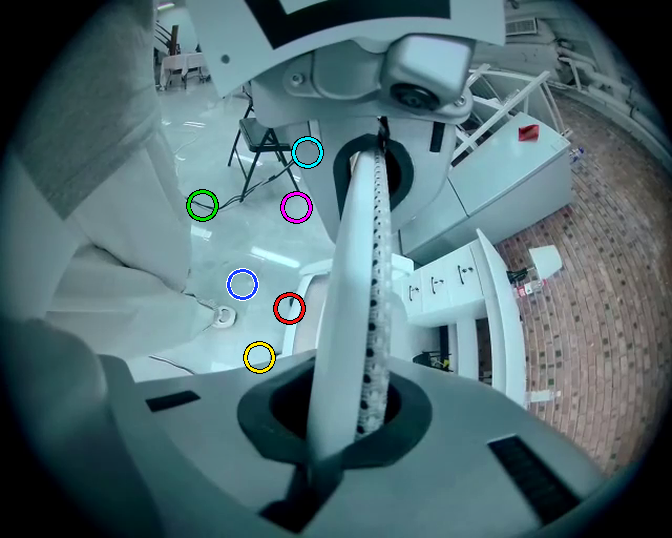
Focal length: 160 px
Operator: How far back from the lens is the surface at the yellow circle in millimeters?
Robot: 674 mm
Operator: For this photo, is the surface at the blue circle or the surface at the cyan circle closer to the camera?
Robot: the surface at the cyan circle
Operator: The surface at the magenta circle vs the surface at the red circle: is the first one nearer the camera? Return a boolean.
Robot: false
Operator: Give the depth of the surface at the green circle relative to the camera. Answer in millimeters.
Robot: 791 mm
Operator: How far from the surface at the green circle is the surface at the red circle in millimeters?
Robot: 876 mm
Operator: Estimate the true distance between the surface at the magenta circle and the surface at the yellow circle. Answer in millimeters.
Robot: 984 mm
